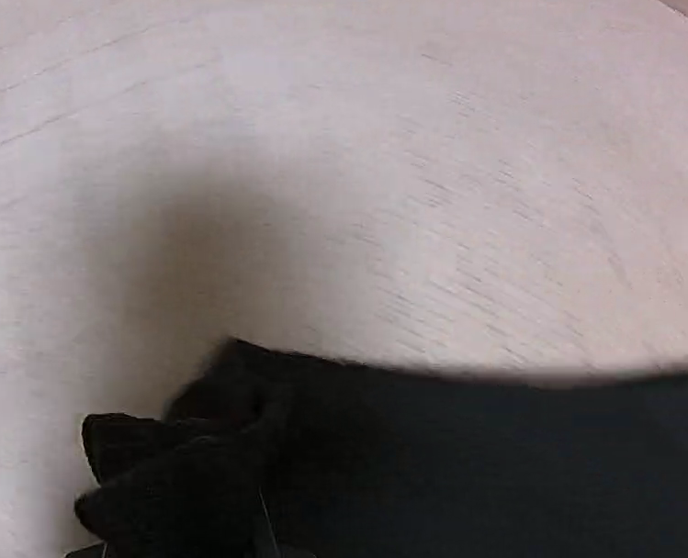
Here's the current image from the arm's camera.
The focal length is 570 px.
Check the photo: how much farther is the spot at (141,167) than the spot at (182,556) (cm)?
12.8 centimeters.
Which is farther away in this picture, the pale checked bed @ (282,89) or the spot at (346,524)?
The pale checked bed @ (282,89).
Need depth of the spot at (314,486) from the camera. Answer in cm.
14.9 centimeters.
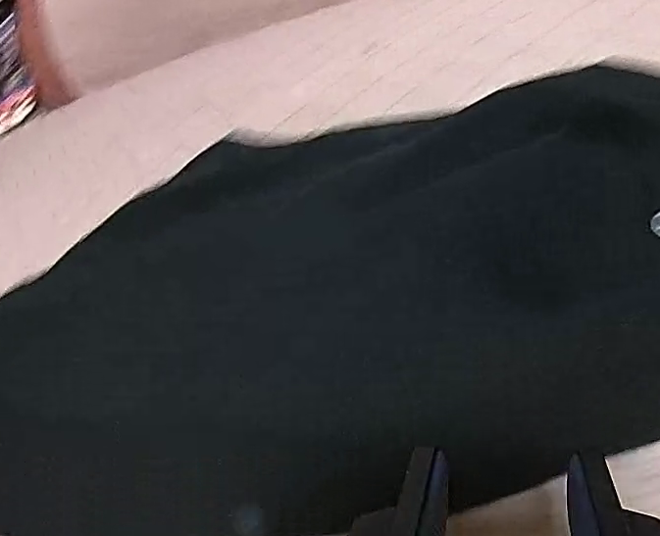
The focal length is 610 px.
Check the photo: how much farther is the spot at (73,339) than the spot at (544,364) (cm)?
13.1 centimeters.
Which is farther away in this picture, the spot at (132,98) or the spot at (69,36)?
The spot at (69,36).
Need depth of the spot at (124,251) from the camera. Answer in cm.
32.4 centimeters.
